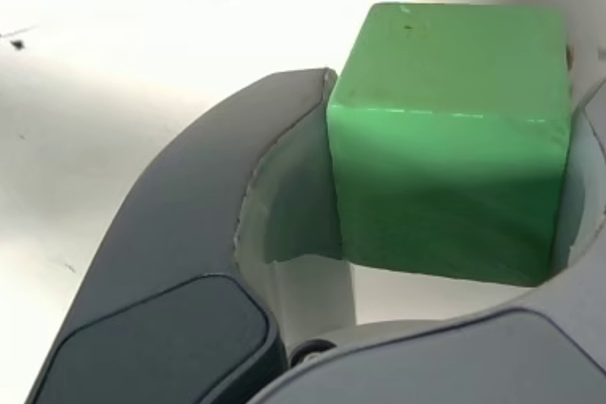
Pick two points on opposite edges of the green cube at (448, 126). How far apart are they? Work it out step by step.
True span ≈ 5.2 cm
Edge pixels: (432, 273), (462, 5)
Apparent span = sqrt((462 - 432)^2 + (273 - 5)^2) = 270 px
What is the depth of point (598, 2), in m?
0.23
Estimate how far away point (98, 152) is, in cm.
31.3
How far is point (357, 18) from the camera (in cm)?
25.4
